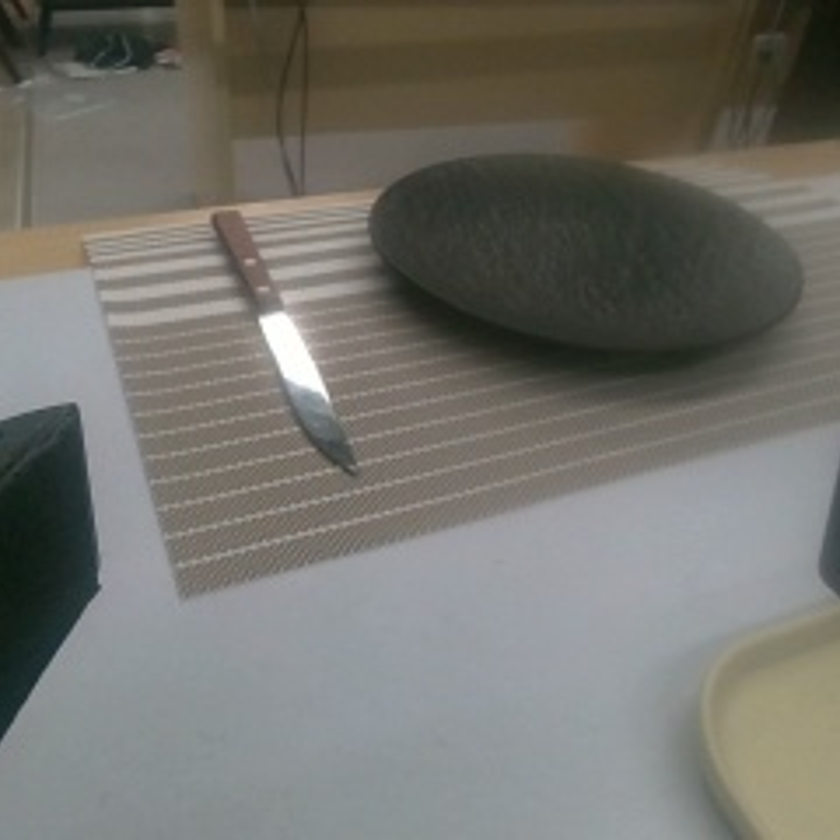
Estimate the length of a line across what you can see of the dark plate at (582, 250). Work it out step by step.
Physical size ~ 20.2 cm
Opposite edges: (371, 225), (798, 278)
Size in the image = sqrt((798 - 371)**2 + (278 - 225)**2) = 430 px
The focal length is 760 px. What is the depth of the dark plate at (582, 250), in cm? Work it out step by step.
Distance = focal length * physical size / size in the image = 760 * 20.2 / 430 = 35.7 cm
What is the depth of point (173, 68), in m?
2.964
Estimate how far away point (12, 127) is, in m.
2.427
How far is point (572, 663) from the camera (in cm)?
21.3
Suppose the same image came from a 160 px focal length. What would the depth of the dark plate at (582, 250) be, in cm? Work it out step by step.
Distance = focal length * physical size / size in the image = 160 * 20.2 / 430 = 7.5 cm
